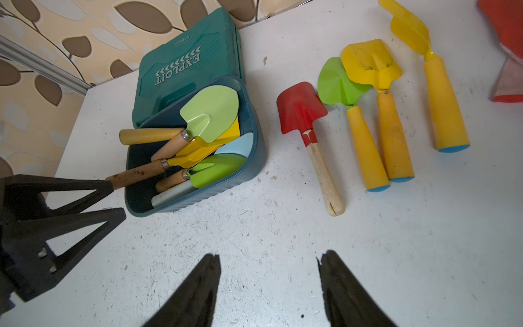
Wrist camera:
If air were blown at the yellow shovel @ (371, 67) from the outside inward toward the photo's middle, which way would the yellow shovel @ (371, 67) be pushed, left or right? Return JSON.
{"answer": "left"}
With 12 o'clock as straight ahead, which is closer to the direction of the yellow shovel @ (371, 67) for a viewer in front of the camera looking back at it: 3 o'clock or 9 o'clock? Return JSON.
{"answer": "9 o'clock"}
